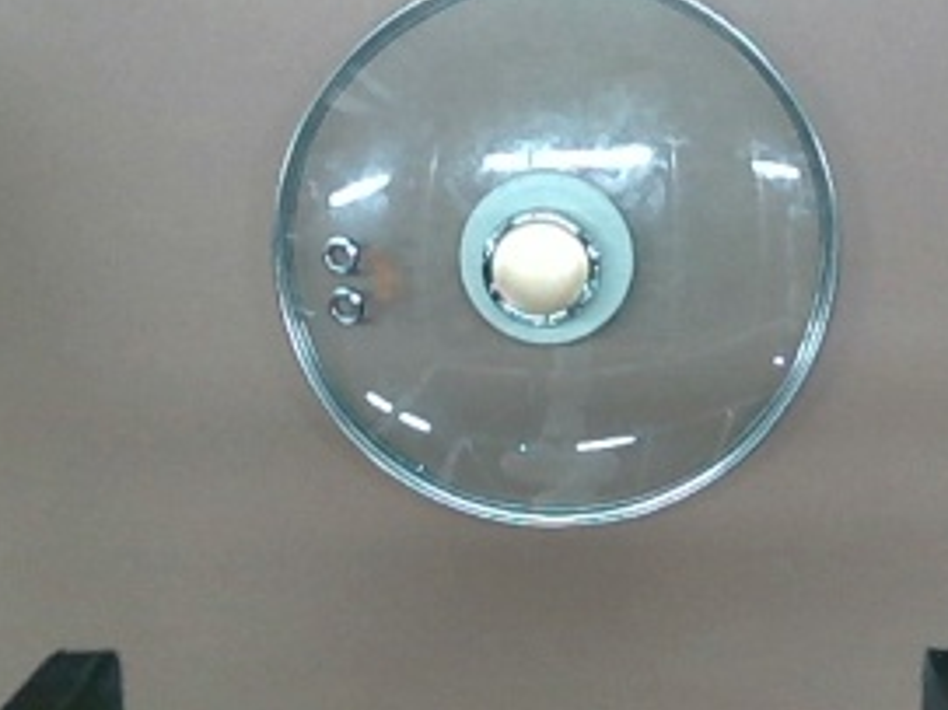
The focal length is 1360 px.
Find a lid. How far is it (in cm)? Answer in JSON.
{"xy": [557, 197], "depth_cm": 55.6}
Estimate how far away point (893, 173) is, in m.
0.577
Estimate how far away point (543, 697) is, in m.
0.595
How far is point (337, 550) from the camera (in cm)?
59.4
